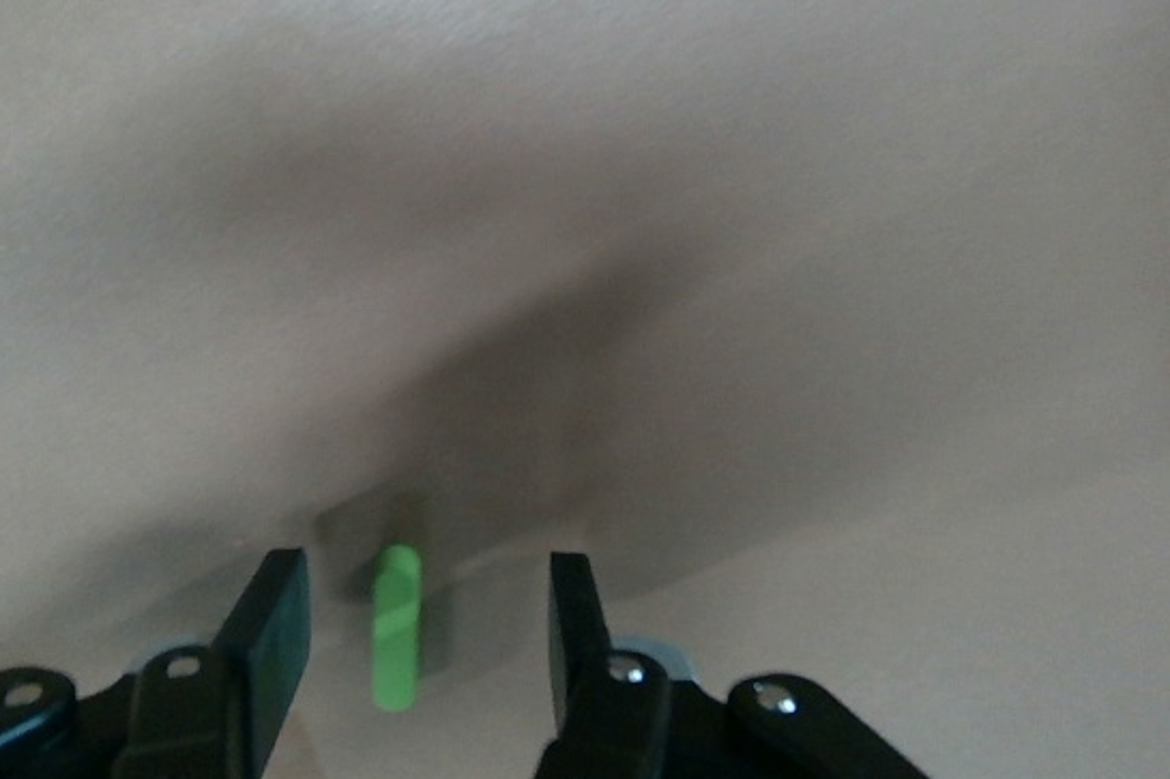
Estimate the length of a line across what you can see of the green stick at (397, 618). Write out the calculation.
Actual size: about 3.3 cm
Endpoints: (397, 544), (397, 711)
Size in the image = 711 - 544 = 167 px
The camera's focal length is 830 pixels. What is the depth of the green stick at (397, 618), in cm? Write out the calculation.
Distance from the camera = focal length * actual size / size in the image = 830 * 3.3 / 167 = 16.4 cm
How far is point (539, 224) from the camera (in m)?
0.146
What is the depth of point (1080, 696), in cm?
17.2
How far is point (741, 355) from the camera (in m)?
0.152
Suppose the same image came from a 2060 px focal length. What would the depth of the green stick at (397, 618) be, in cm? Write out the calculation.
Distance from the camera = focal length * actual size / size in the image = 2060 * 3.3 / 167 = 40.7 cm
